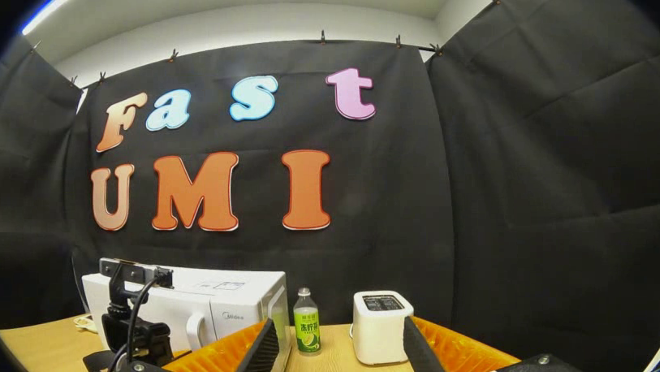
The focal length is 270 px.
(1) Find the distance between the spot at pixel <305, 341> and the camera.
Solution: 52.3 cm
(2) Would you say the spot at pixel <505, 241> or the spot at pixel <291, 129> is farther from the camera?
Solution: The spot at pixel <291, 129>
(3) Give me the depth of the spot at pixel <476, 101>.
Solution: 81.5 cm
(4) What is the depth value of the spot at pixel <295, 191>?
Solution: 87.0 cm
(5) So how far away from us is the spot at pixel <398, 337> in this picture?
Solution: 43.8 cm
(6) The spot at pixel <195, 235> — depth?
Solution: 80.6 cm
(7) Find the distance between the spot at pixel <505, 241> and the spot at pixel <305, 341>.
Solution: 66.0 cm
